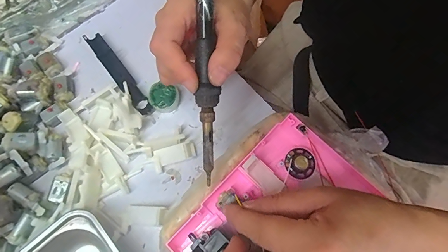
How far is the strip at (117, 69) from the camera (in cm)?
35.6
